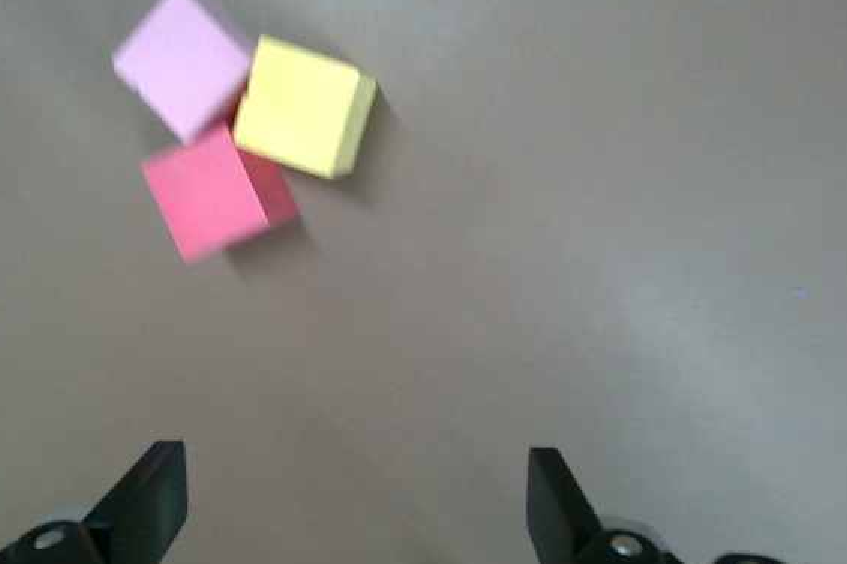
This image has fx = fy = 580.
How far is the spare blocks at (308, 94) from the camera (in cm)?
31.8
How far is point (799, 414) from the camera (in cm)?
39.0
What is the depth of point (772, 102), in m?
0.352
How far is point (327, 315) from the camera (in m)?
0.409
